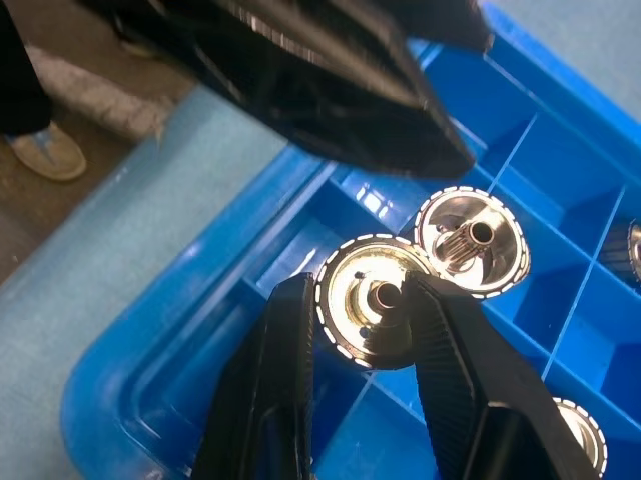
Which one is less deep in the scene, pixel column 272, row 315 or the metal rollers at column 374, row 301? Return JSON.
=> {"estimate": "pixel column 272, row 315"}
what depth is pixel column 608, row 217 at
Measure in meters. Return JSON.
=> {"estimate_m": 0.191}
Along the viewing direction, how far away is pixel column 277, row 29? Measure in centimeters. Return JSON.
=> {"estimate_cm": 6.2}
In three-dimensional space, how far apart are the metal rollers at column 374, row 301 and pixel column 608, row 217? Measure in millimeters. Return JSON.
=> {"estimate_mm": 155}
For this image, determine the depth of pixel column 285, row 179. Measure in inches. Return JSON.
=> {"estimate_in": 5.4}
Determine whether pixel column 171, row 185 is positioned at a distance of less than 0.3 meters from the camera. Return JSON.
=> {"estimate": true}
